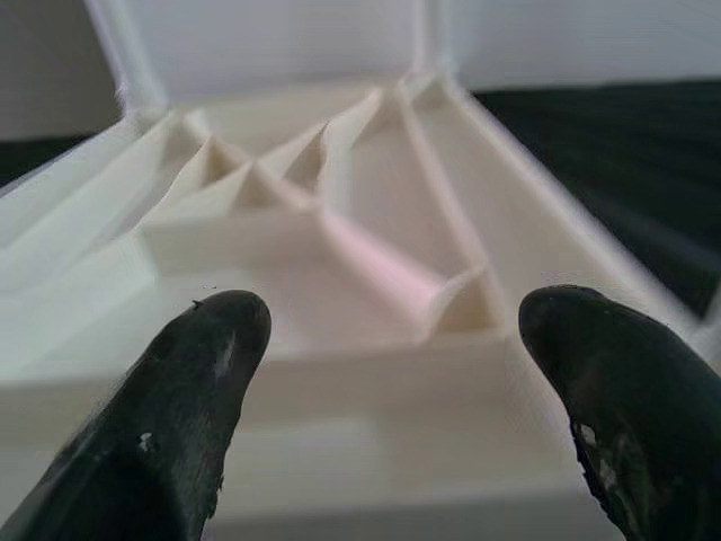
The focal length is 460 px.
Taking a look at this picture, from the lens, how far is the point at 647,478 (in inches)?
2.45

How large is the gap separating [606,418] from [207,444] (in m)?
0.060

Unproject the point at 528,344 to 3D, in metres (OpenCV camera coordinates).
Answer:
(0.035, 0.017, 0.095)

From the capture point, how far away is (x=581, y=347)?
2.99 inches

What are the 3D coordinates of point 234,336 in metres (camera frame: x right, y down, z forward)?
(-0.022, 0.013, 0.081)

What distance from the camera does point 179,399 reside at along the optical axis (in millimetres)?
63

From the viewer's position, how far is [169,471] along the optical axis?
2.30 inches

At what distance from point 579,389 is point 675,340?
1.6 centimetres

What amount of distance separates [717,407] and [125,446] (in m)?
0.075

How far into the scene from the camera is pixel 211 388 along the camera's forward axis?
69 millimetres

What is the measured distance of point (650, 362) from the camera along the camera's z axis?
0.214 feet

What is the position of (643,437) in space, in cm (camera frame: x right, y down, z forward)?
(4.0, 2.4, 6.3)

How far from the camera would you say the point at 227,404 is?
7.4 centimetres

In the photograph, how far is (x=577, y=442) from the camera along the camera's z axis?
0.251ft

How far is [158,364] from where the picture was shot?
66 millimetres
